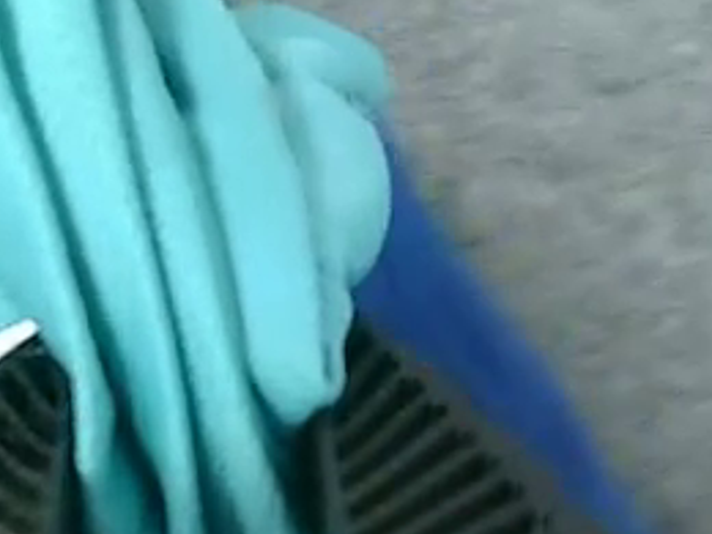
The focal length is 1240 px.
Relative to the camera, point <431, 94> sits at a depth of 32.1 cm.
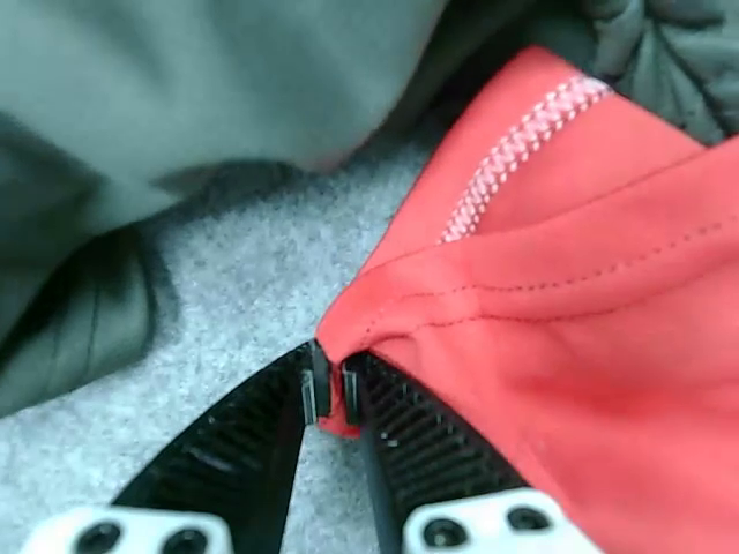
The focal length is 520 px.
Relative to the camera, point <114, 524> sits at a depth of 7.1 cm.
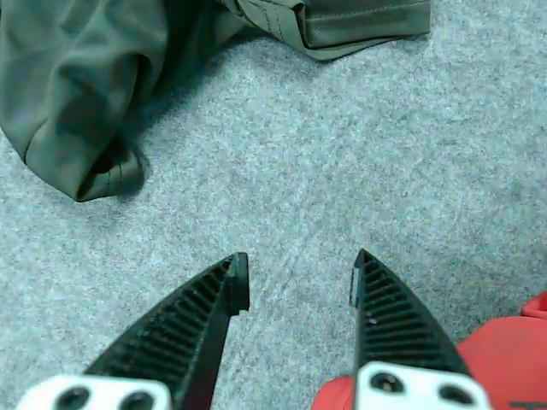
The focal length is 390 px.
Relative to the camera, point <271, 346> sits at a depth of 21.2 cm.
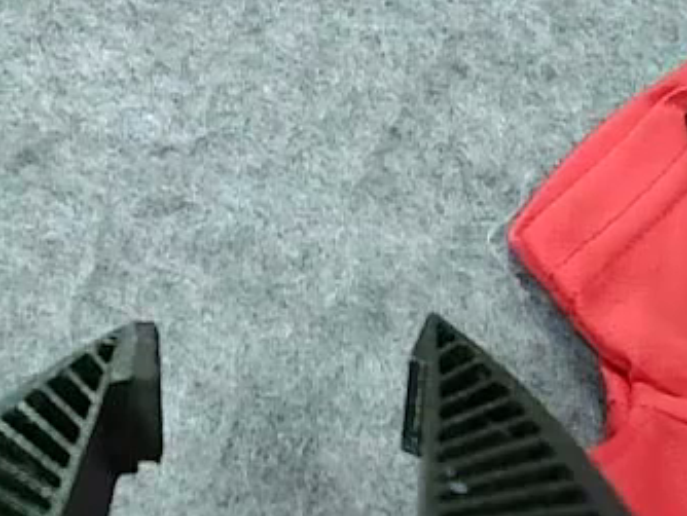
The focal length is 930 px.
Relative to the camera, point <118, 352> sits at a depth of 12.2 cm.
